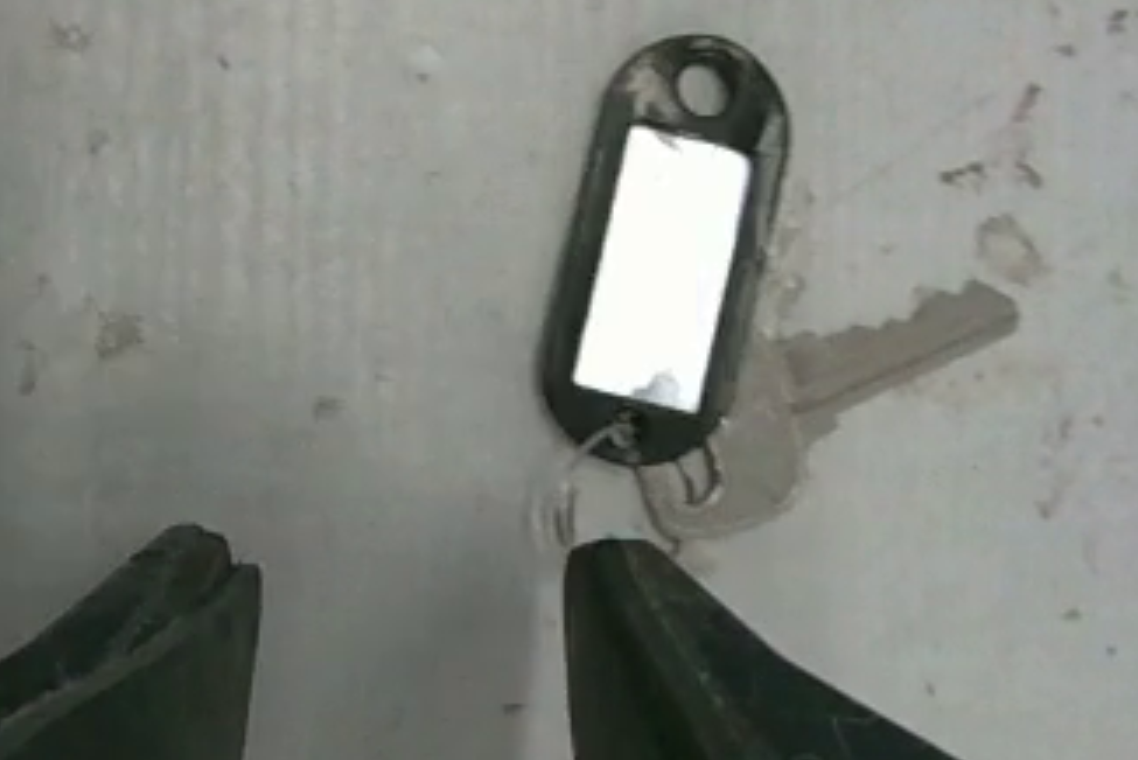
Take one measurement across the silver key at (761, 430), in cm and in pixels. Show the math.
Actual size: about 4.4 cm
Edge pixels: (652, 516), (937, 294)
Size in pixels = sqrt((937 - 652)^2 + (516 - 294)^2) = 361 px
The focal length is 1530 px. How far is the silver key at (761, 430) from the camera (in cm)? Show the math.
Distance = focal length * actual size / size in pixels = 1530 * 4.4 / 361 = 18.6 cm
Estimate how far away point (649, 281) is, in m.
0.172
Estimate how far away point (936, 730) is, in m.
0.187
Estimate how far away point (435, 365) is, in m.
0.167
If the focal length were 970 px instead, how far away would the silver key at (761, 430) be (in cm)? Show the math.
Distance = focal length * actual size / size in pixels = 970 * 4.4 / 361 = 11.8 cm
